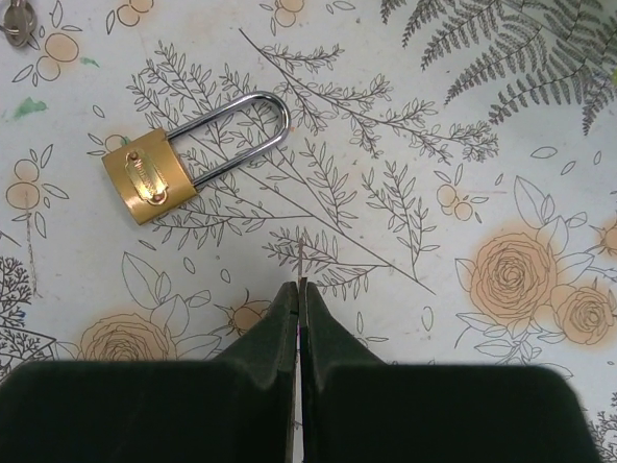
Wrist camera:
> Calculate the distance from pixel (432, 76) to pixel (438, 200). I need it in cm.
5.4
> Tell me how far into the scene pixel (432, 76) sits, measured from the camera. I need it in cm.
17.8
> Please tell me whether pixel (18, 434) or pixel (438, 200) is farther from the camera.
pixel (438, 200)
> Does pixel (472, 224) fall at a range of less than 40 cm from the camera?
Yes.
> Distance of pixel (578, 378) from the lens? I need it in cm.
18.8
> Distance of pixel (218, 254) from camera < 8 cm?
No.
